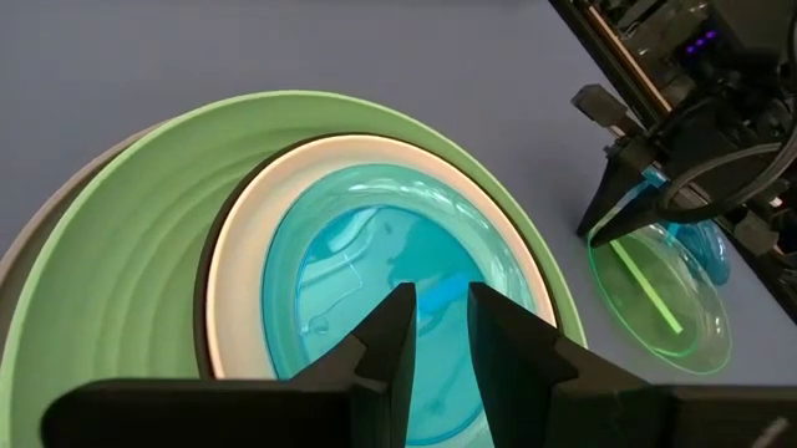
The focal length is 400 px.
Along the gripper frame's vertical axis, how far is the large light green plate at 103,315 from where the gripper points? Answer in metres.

down: 0.024

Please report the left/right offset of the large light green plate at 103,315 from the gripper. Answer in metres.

left: 0.118

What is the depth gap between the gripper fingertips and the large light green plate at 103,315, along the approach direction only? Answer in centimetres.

2.8

